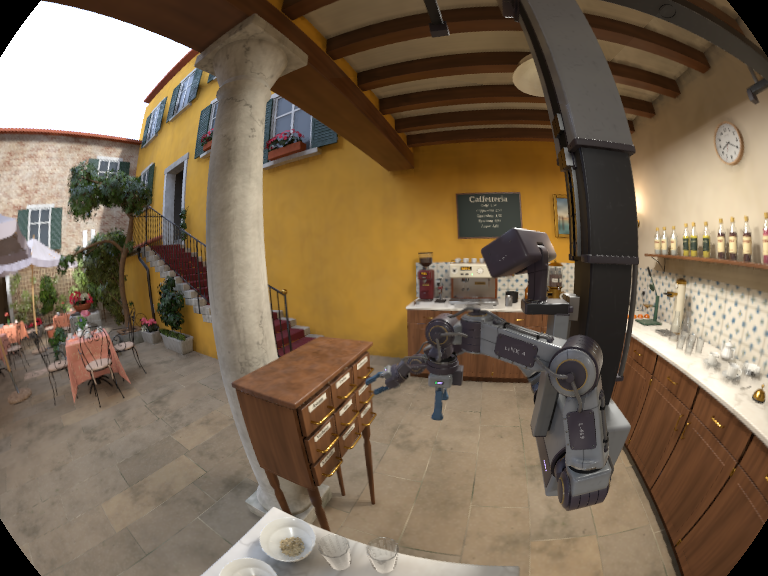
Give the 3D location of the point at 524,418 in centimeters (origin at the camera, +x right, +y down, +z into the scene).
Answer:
(129.5, 120.3, 205.6)

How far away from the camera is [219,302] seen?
0.936m

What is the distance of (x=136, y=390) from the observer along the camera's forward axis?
229.2 centimetres

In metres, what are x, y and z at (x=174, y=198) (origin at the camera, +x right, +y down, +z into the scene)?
(-6.147, -2.626, 5.946)

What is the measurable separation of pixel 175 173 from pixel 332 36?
754.0cm

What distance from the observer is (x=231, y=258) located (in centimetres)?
92.7

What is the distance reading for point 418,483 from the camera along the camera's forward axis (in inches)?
58.34

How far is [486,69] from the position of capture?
1397 mm

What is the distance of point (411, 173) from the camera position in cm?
337.4

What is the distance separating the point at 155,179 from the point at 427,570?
1006.6cm

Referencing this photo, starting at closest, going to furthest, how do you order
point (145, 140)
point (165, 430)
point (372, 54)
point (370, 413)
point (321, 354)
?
point (321, 354)
point (370, 413)
point (372, 54)
point (165, 430)
point (145, 140)

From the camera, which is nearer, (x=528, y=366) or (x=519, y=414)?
(x=528, y=366)

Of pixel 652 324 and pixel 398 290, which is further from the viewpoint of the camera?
pixel 398 290

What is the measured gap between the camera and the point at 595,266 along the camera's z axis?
42.0cm

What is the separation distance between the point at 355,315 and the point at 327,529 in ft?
10.558

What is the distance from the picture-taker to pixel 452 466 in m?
1.616

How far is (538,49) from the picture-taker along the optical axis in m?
0.404

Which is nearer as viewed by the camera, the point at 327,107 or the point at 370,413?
the point at 370,413

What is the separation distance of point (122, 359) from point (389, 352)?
191.36 inches

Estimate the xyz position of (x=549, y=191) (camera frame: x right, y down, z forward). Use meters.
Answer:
(2.072, -1.208, 2.793)

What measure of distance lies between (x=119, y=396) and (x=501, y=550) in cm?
416.4

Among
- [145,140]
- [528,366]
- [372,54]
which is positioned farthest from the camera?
[145,140]

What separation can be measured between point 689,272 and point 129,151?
14207mm
